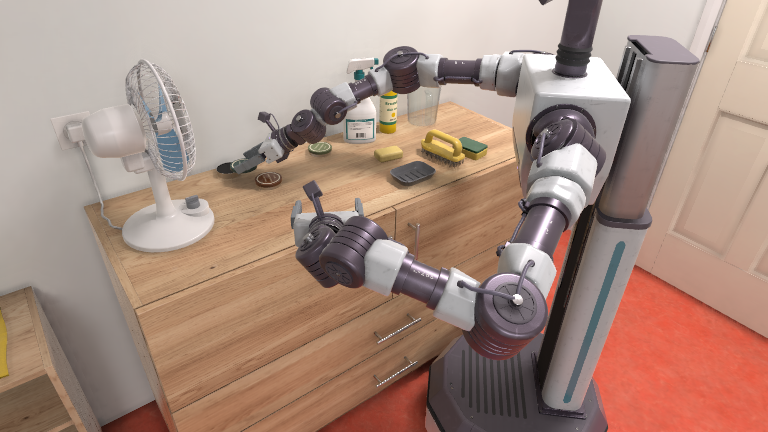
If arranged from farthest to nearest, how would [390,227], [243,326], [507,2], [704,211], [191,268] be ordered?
[704,211], [507,2], [390,227], [243,326], [191,268]

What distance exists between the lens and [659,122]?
3.166 feet

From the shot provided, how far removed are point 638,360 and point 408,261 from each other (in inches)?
64.57

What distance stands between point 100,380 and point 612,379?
1.754 meters

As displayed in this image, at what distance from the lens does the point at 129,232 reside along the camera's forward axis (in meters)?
1.183

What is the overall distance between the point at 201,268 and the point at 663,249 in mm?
2021

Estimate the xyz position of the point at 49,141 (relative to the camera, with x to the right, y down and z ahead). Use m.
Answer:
(-0.789, -0.176, 1.192)

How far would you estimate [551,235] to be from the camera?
758mm

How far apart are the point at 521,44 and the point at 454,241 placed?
0.998 metres

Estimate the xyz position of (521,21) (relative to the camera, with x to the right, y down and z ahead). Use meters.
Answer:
(0.547, -0.774, 2.011)

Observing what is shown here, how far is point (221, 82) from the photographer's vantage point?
1380mm

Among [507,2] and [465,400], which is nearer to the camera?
[465,400]

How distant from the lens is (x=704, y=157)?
2014mm

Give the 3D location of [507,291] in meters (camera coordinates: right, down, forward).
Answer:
(0.163, 0.100, 0.669)

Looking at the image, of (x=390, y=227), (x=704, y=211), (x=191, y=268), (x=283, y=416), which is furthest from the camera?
(x=704, y=211)

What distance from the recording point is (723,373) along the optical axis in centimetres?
189.7

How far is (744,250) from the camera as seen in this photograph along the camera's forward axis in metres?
1.997

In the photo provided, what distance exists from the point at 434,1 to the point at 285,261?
1.059 m

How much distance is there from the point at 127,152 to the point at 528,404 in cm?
124.8

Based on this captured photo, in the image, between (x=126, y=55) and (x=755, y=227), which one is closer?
(x=126, y=55)

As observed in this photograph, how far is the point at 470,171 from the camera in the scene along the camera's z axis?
4.922 ft

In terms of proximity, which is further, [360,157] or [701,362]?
[701,362]

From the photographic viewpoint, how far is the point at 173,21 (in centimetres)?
123.6
